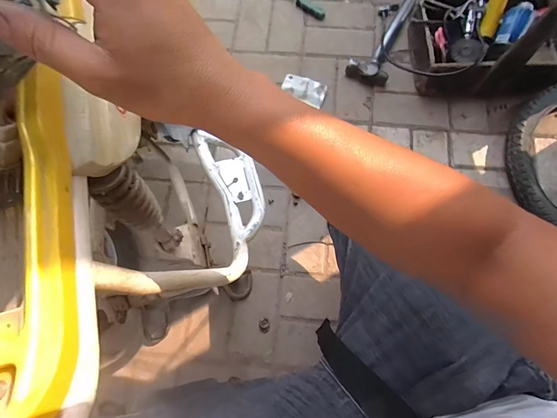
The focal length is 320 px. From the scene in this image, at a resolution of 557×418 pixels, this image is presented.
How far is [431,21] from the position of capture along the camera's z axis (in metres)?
0.742

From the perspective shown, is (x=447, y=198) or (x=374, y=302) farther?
(x=374, y=302)

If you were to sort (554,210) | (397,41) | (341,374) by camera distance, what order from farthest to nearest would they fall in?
(397,41), (554,210), (341,374)

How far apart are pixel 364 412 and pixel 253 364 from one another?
37.8 centimetres

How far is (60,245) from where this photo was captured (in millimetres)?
208

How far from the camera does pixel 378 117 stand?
0.810 meters

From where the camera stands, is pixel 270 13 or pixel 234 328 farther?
pixel 270 13

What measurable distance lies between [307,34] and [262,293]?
704mm

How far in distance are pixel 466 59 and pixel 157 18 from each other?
802 mm

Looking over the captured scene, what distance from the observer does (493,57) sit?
743 millimetres

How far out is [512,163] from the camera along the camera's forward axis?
724 millimetres

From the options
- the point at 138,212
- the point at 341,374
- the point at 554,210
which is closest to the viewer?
the point at 138,212

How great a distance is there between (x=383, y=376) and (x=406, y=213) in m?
0.238

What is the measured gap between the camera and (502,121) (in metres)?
0.773

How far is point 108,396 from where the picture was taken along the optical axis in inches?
26.56

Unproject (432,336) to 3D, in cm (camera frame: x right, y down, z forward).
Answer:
(18.0, 14.9, 37.2)

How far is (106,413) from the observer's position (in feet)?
2.194

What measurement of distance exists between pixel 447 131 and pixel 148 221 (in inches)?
29.17

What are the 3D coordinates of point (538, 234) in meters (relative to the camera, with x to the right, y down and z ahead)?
(0.174, 0.017, 0.211)

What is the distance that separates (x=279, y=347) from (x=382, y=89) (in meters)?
0.677

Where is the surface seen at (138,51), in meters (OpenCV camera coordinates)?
(-0.068, -0.077, 0.157)

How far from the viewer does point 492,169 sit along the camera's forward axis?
2.575 feet

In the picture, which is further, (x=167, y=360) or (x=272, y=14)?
(x=272, y=14)
